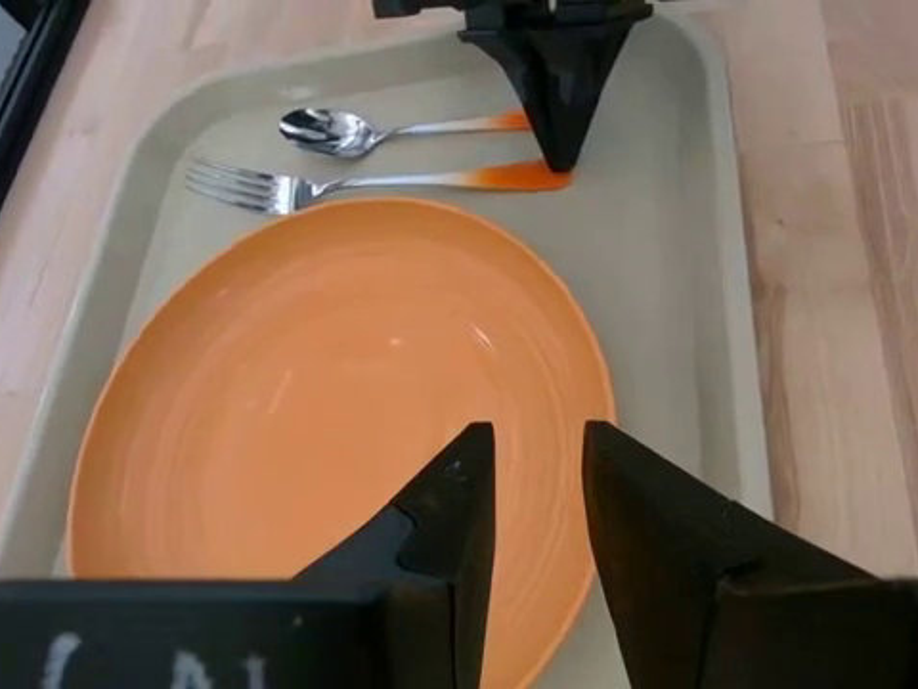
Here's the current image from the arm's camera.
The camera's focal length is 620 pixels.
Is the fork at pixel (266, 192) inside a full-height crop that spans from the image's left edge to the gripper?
yes

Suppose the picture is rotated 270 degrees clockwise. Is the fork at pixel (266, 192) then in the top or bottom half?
bottom

